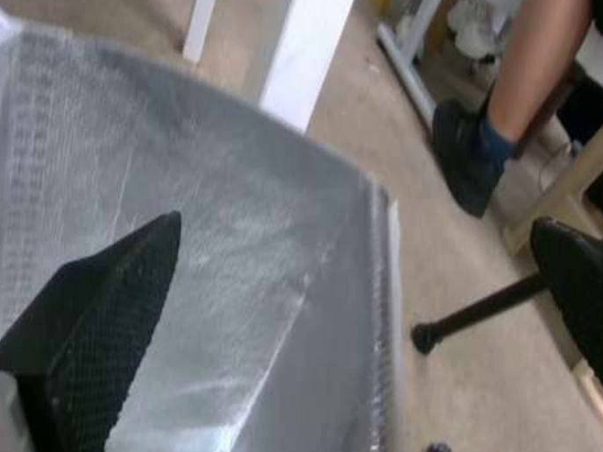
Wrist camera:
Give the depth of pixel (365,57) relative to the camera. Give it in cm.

123.0 cm

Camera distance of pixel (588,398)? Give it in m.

0.618 m

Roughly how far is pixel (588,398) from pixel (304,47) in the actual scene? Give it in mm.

645 mm

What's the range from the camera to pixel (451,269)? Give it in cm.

68.8 cm

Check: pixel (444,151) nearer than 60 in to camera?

yep

